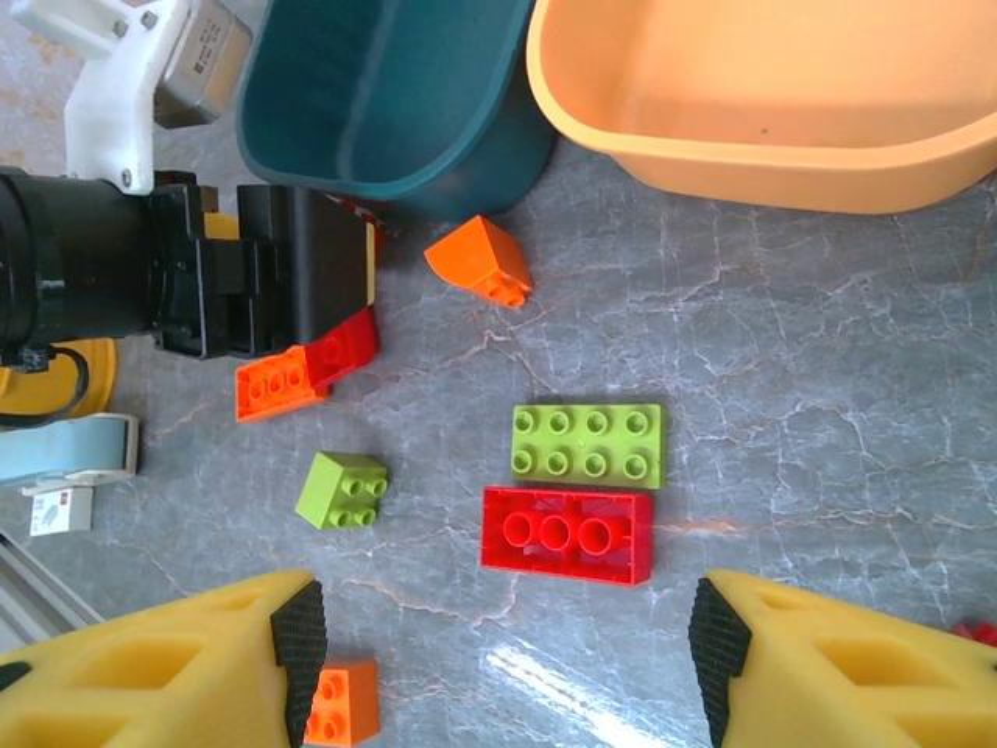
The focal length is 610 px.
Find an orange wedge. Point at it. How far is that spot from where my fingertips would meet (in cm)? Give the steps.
Where the fingertips would meet: at (507, 598), depth ~ 9.3 cm
Orange wedge: at (480, 257), depth ~ 25.5 cm
Forward = object depth - fingertip depth = 25.5 - 9.3 = 16.2 cm
Right of the fingertips ~ -1.1 cm
Down from the fingertips ~ -8.2 cm
Straight-line distance = sqrt(forward**2 + right**2 + down**2) = sqrt(16.2**2 + (-1.1)**2 + (-8.2)**2) = 18.2 cm
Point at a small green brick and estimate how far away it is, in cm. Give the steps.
Location: (343, 490)
Edge pixels: (331, 529), (356, 454)
Apparent size = sqrt((356 - 331)**2 + (529 - 454)**2) = 79 px
True size ~ 3.7 cm
Depth = focal length * true size / apparent size = 610 * 3.7 / 79 = 28.6 cm
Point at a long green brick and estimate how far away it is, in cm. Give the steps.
Location: (588, 444)
Edge pixels: (511, 446), (664, 446)
Apparent size = 664 - 511 = 153 px
True size ~ 6.4 cm
Depth = focal length * true size / apparent size = 610 * 6.4 / 153 = 25.5 cm
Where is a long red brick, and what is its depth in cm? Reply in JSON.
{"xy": [566, 535], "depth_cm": 23.2}
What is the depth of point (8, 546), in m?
0.499
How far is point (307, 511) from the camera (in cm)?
28.2
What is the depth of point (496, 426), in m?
0.274
